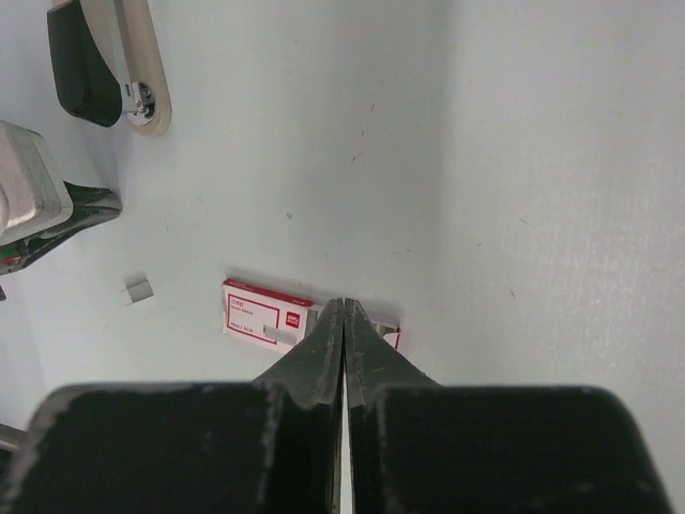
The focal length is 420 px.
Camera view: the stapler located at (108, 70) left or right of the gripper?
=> left
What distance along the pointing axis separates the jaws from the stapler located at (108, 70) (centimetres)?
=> 16.3
